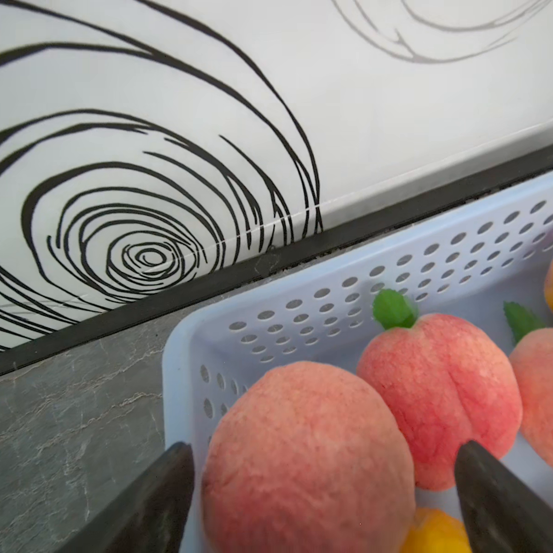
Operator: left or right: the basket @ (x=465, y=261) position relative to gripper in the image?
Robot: Right.
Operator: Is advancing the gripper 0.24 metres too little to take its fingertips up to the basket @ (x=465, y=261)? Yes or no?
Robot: No.
